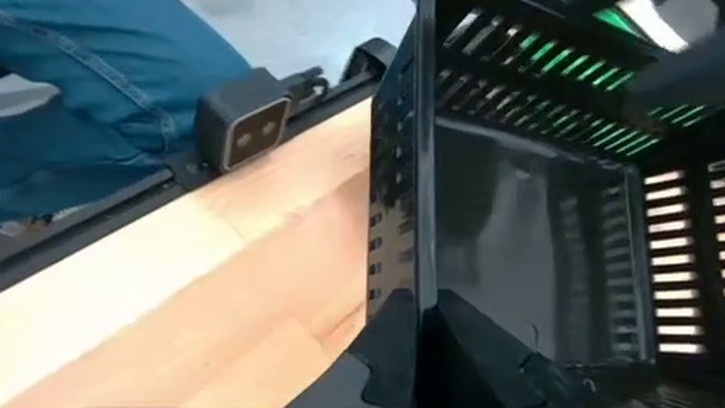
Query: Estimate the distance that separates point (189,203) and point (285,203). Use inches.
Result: 2.2 inches
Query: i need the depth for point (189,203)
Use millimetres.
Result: 278 millimetres
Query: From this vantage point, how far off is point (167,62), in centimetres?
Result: 55.2 centimetres
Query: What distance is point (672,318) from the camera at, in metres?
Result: 0.225 metres
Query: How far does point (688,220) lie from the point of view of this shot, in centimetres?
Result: 23.2 centimetres
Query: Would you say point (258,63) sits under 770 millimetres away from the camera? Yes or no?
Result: no
